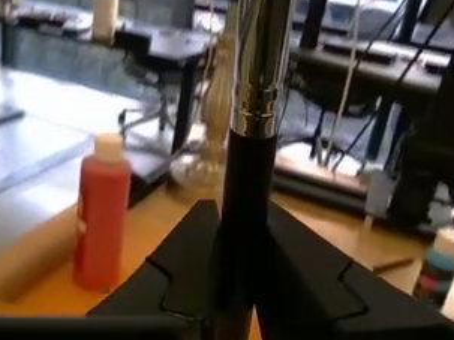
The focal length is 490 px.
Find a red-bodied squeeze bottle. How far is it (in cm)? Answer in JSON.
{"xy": [107, 170], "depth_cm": 45.5}
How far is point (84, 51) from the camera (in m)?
3.872
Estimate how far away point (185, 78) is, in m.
2.386
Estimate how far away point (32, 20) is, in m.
2.314
